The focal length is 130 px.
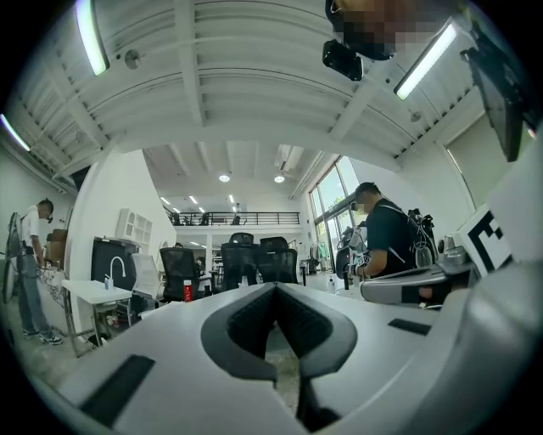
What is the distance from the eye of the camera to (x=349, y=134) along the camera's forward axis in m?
1.675

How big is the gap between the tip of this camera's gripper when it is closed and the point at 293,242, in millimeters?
6142

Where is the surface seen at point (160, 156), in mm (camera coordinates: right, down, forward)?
(-5179, -2859, 4485)

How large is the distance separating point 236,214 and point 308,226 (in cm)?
354.3

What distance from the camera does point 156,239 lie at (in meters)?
3.091

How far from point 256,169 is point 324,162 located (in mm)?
3175

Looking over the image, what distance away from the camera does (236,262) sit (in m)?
1.374

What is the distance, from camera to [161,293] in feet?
3.523

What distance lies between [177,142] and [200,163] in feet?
16.889

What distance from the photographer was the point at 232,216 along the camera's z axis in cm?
627.0

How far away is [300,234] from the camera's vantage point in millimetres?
6116

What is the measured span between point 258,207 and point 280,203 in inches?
46.10

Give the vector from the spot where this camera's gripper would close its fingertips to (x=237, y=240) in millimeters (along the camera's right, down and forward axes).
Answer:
(-415, 195, 1321)

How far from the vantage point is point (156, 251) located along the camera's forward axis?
3.022 m

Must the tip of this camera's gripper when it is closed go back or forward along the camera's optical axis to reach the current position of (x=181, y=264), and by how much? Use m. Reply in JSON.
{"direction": "forward", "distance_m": 1.080}

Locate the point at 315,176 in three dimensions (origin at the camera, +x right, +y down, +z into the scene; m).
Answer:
(1.808, -1.793, 5.162)

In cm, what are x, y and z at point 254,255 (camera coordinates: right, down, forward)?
(-20.4, 42.6, 143.8)

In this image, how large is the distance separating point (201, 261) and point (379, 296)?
670.4 centimetres

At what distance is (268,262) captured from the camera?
141.8cm

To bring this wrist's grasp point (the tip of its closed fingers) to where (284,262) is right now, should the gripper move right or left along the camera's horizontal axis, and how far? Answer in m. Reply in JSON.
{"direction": "right", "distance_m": 0.124}

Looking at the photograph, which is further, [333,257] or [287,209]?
[287,209]

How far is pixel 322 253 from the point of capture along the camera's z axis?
204.53 inches

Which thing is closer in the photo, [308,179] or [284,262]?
[284,262]

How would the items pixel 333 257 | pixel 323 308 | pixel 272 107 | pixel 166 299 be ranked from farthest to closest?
pixel 333 257, pixel 272 107, pixel 166 299, pixel 323 308

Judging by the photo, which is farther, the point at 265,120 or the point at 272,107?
the point at 265,120

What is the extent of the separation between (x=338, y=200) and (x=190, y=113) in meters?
4.967

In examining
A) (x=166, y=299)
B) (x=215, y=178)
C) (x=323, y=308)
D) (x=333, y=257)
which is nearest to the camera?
(x=323, y=308)
